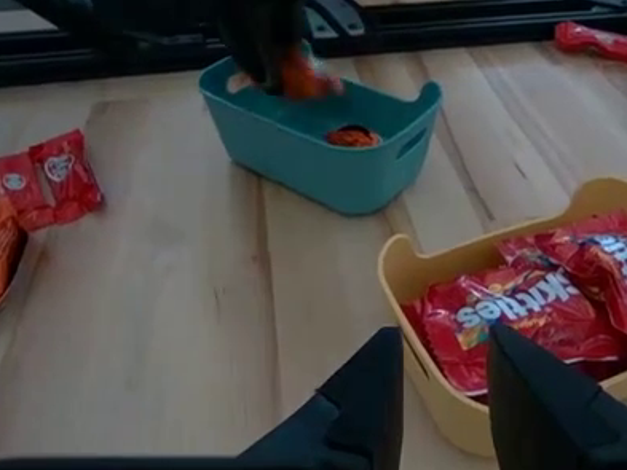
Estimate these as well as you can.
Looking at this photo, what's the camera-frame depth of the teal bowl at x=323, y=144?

30.8 cm

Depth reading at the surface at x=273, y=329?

28.0 cm

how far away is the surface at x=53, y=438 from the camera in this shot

24.7 cm

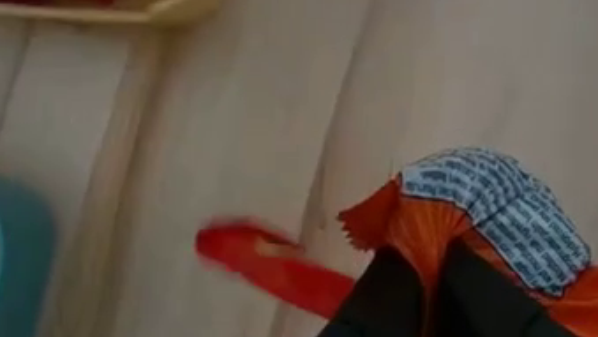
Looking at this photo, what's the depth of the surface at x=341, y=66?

25.2 cm

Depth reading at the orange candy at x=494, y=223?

10.1 cm

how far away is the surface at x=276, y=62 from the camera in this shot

25.3 cm

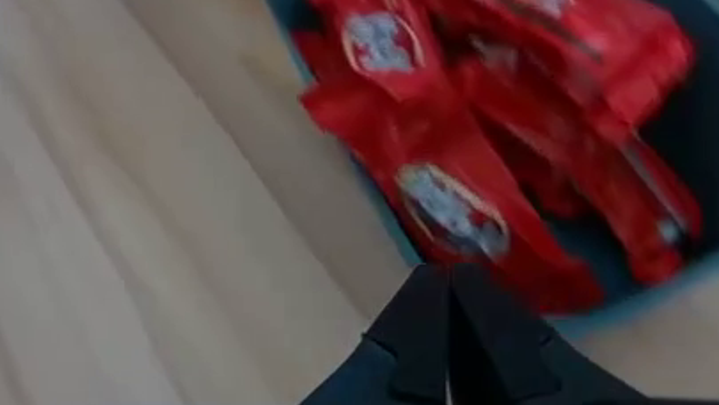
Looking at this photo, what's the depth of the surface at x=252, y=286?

18.5 cm

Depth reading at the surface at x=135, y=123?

22.3 cm

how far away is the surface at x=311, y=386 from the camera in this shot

16.9 cm

